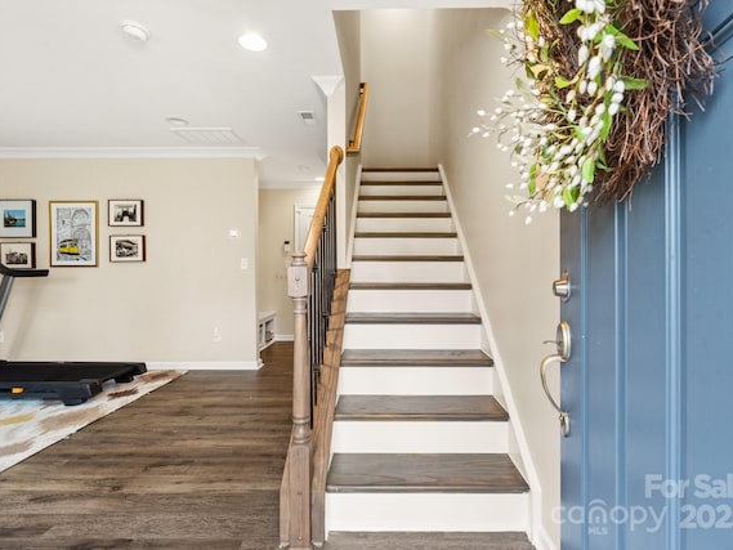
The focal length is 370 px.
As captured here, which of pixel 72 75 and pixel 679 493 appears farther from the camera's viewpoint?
pixel 72 75

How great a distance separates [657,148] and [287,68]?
2.49 m

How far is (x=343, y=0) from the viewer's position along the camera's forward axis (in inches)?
73.4

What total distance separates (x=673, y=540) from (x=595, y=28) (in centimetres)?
79

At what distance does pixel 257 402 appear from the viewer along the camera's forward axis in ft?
10.5

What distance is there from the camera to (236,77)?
264cm

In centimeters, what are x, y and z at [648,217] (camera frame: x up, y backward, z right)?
(10, -64, 49)

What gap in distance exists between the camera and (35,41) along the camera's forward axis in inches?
86.5

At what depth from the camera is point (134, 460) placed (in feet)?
7.26

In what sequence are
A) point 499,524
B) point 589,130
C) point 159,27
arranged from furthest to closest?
point 159,27
point 499,524
point 589,130

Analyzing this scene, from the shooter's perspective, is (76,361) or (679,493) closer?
(679,493)

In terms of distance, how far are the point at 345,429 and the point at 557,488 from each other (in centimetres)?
89

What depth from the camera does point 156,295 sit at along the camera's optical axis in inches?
170

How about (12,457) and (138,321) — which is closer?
(12,457)

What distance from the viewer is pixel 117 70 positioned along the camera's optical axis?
8.25ft

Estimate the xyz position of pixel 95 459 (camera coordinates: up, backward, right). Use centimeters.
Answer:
(-112, -224, -165)

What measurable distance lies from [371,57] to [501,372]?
16.2 feet

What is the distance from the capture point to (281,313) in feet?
19.6

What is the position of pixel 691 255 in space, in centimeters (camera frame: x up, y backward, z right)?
(3, -56, 50)

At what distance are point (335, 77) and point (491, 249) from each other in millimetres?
1664

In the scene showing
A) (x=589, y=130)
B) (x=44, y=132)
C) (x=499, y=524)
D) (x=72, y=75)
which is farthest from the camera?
(x=44, y=132)

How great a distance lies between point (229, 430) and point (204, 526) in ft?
3.32

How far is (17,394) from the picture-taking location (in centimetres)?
317
